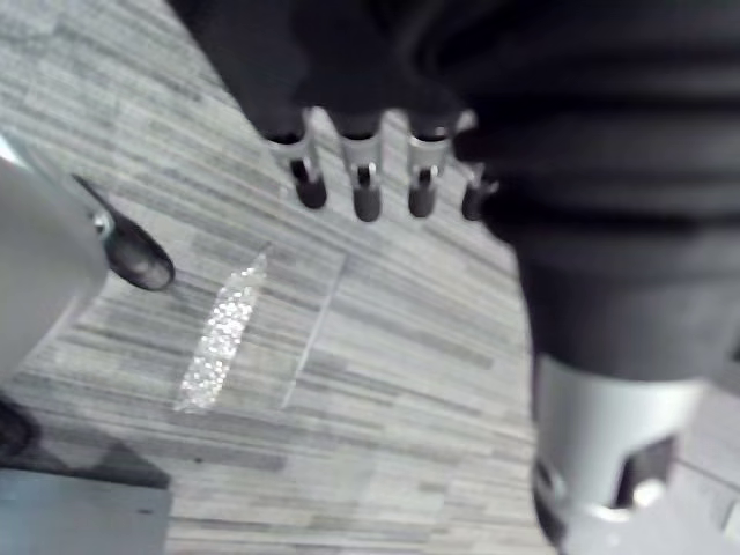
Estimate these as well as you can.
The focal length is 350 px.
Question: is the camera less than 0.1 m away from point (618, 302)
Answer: yep

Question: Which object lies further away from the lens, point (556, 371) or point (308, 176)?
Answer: point (308, 176)

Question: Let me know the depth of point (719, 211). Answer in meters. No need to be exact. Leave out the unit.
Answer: 0.05

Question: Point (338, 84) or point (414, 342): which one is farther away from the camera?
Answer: point (414, 342)

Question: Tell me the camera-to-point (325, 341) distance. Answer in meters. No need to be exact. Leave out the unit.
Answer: 0.68

